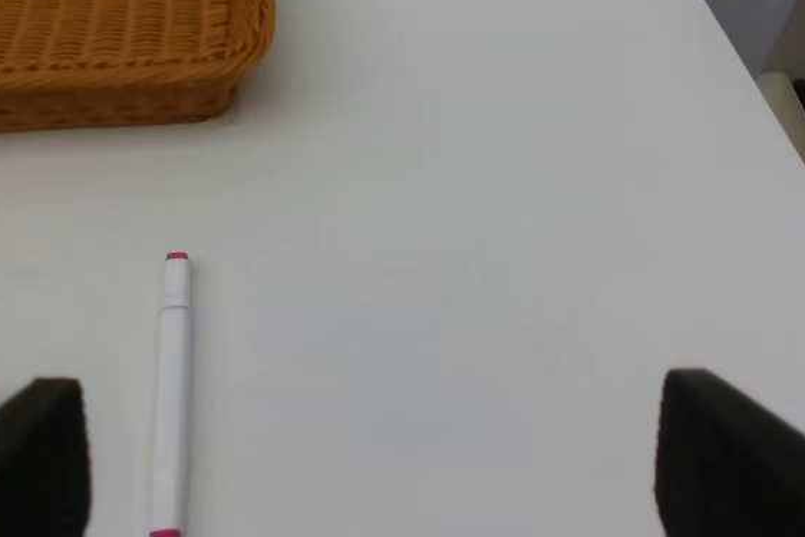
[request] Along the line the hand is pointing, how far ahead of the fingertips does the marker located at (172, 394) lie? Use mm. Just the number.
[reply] 242
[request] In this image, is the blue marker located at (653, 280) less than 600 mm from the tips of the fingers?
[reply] blue marker not visible
